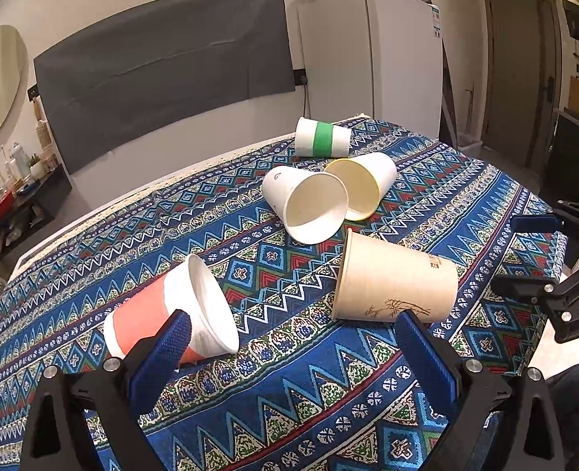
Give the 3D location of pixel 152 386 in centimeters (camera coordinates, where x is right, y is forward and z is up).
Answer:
(-4.8, 6.8, -5.2)

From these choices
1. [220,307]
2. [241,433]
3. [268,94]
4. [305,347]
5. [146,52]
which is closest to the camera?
[241,433]

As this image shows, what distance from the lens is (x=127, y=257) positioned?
286 mm

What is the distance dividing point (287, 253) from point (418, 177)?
0.255m

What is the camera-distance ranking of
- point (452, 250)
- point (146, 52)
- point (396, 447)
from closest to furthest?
point (396, 447) < point (452, 250) < point (146, 52)

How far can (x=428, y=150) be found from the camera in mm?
441

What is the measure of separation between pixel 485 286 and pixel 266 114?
1.189 m

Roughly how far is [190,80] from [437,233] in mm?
1079

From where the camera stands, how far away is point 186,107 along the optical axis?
0.936 metres

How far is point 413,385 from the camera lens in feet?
0.464

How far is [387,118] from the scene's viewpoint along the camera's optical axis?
0.857 m

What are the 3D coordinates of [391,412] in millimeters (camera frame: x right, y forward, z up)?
(68, 129, -118)

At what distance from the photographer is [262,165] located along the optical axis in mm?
438

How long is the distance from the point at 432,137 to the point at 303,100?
2.260 feet

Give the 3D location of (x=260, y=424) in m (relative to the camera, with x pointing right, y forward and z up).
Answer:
(-0.020, 0.135, -0.126)

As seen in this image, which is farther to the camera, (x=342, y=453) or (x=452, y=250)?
(x=452, y=250)

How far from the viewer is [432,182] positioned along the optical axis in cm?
34.6

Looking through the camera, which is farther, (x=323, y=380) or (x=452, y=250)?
(x=452, y=250)

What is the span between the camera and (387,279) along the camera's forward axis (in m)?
0.153

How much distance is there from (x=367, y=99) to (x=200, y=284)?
953 mm

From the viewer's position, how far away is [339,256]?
0.248 meters

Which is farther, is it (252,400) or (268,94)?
(268,94)

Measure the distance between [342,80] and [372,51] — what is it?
0.224m
